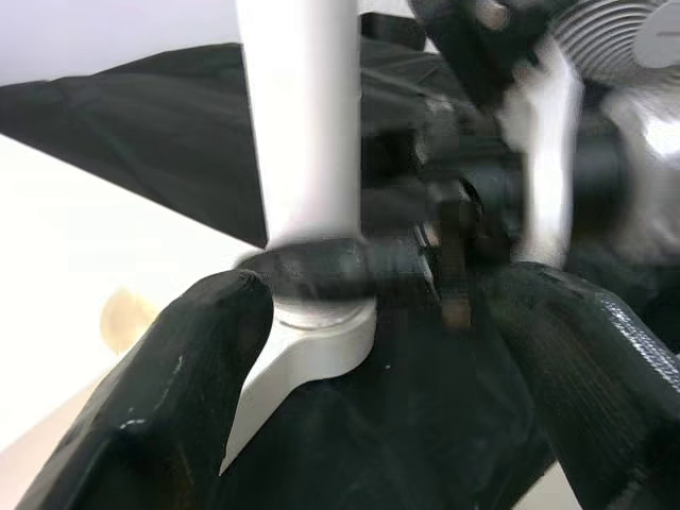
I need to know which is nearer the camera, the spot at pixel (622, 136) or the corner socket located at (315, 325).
the spot at pixel (622, 136)
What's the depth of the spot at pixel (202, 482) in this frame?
2.5 inches
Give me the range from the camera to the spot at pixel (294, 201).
6.4 inches
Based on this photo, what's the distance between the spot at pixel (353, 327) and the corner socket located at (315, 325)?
0.8 inches
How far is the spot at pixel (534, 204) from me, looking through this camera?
5.1 inches
